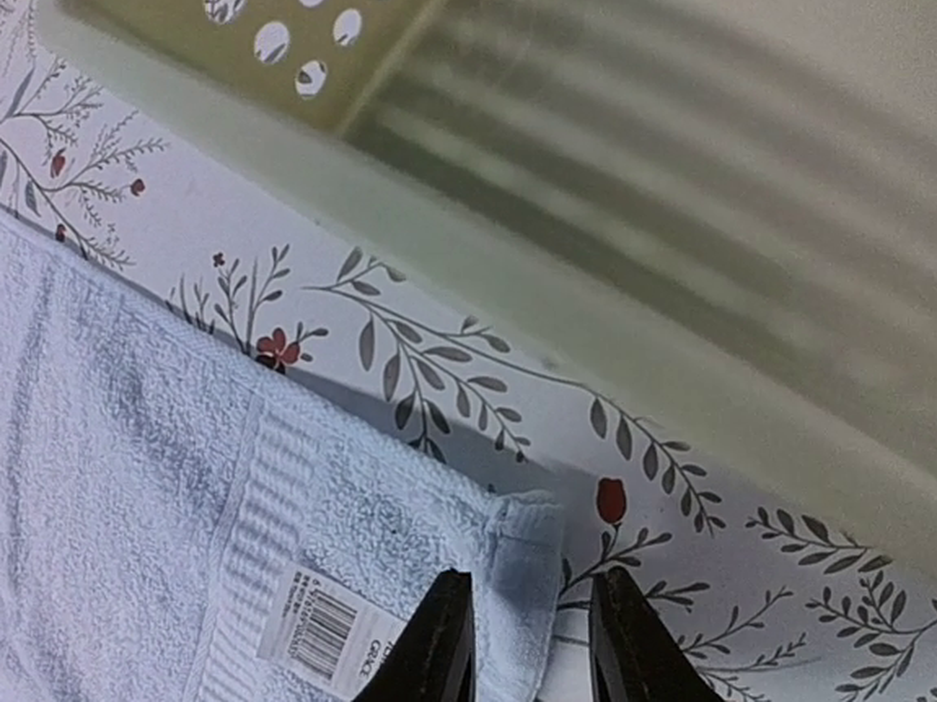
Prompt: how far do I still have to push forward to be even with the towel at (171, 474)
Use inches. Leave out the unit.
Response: 1.3

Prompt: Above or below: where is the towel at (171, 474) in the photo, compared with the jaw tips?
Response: above

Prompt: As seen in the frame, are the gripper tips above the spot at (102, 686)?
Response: yes

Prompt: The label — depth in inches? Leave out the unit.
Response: 4.5

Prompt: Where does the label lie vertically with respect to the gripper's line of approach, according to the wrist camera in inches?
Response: down by 1.4

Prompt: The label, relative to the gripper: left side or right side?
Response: left

